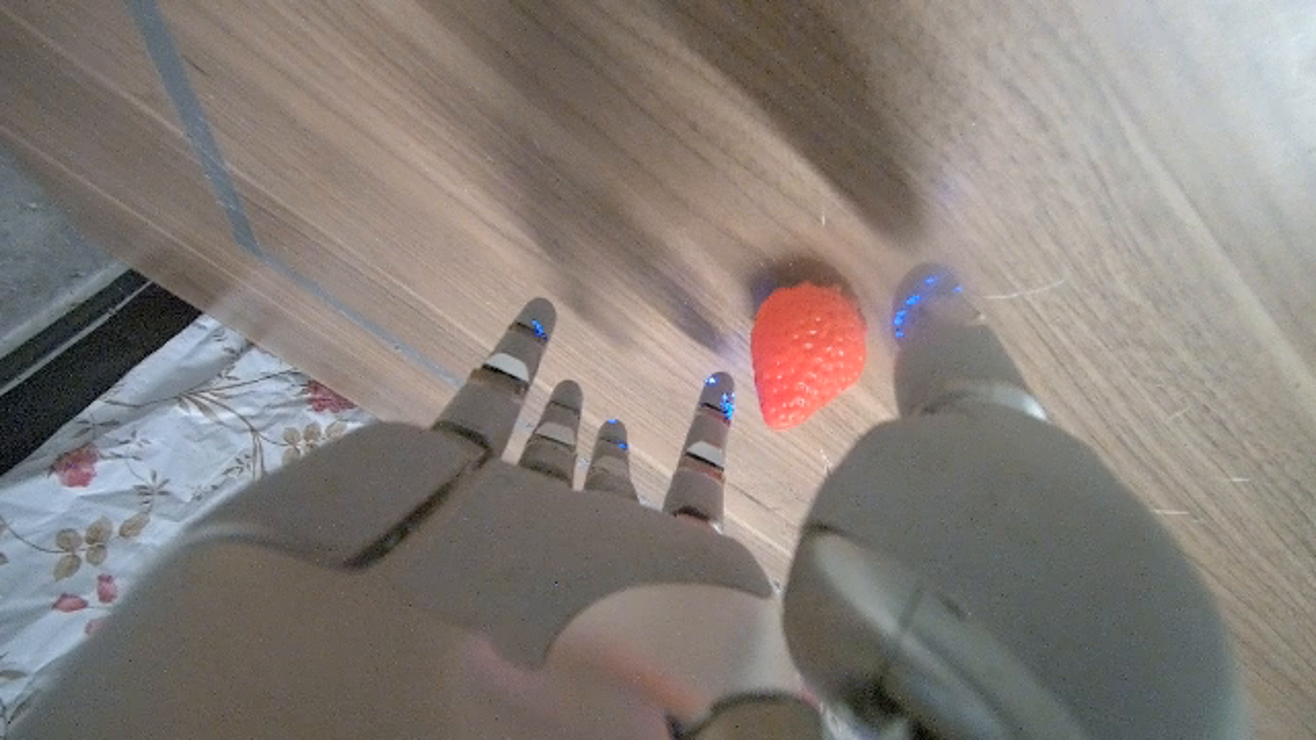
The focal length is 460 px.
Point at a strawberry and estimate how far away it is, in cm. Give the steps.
Pixel: (802, 350)
Edges: (751, 356), (866, 356)
Span in pixels = 866 − 751 = 115 px
Actual span ≈ 3.6 cm
Distance from the camera = focal length × actual span / span in pixels = 460 × 3.6 / 115 = 14.4 cm
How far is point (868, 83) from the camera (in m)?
0.12
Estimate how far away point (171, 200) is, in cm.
32.3
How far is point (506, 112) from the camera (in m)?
0.16
